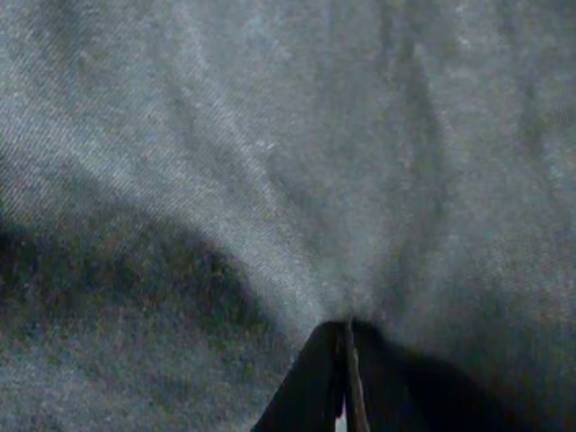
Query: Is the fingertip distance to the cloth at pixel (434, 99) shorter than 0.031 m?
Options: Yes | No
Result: No
